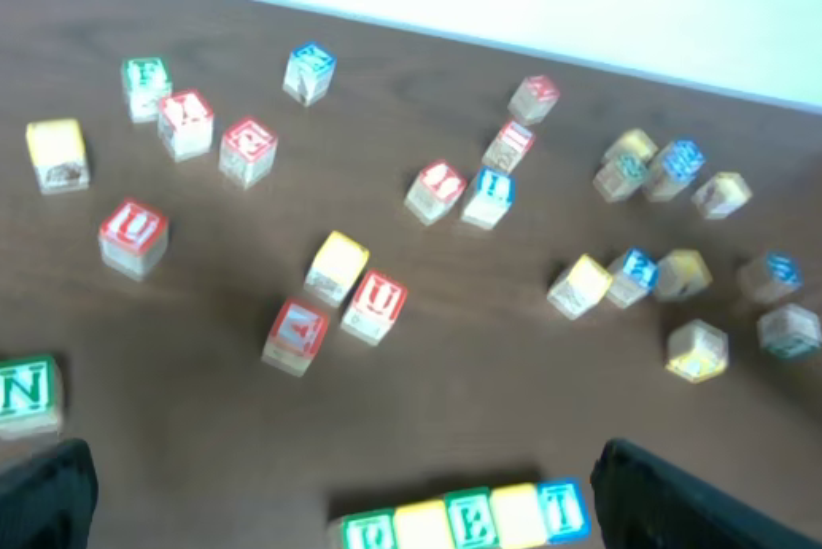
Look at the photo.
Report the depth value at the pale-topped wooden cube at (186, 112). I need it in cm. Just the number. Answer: 37.3
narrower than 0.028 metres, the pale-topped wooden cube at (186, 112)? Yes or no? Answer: no
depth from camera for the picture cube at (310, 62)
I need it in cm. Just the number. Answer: 43.6
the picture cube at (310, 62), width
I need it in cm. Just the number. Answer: 3.9
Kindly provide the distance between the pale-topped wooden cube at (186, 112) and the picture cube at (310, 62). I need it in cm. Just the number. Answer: 12.4
